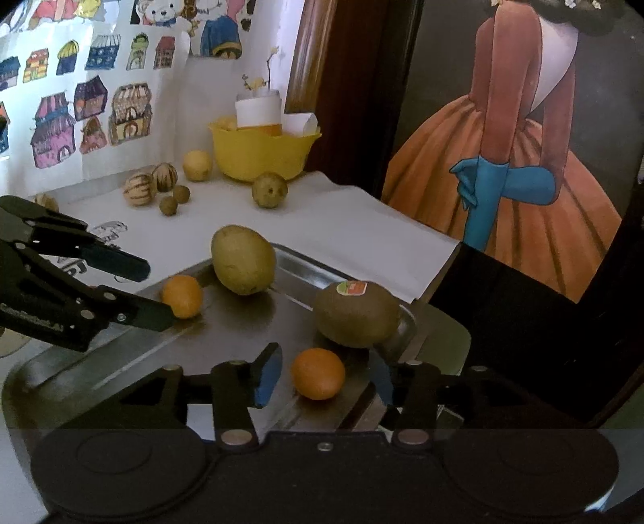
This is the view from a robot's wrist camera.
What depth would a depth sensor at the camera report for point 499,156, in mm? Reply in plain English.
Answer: It's 551 mm away.
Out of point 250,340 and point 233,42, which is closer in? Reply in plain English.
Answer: Point 250,340 is the nearer one.
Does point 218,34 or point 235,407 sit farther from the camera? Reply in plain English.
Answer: That's point 218,34.
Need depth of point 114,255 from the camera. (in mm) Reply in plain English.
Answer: Approximately 177 mm.
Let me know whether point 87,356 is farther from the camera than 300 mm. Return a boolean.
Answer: False
